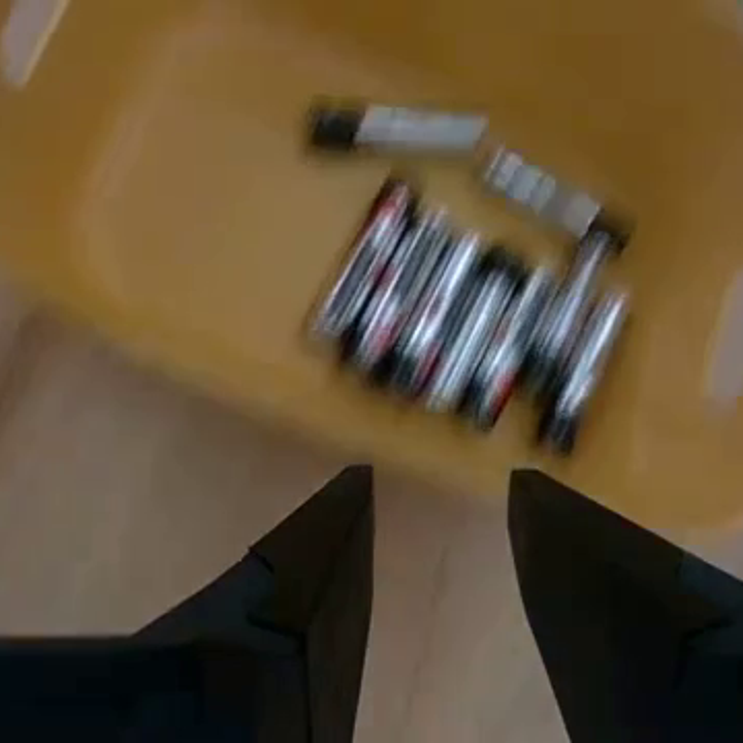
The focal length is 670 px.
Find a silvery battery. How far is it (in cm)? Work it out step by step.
Pixel: (395, 203)
Endpoints: (324, 340), (406, 182)
Size in pixels = sqrt((406 - 324)^2 + (340 - 182)^2) = 178 px
True size ≈ 4.5 cm
Distance from the camera = focal length * true size / size in pixels = 670 * 4.5 / 178 = 16.9 cm
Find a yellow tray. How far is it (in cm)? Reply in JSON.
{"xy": [122, 174], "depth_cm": 15.3}
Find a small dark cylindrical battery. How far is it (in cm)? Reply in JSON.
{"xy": [347, 124], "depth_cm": 16.7}
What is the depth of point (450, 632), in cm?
16.2
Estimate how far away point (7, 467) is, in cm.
14.0
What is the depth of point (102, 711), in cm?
3.5
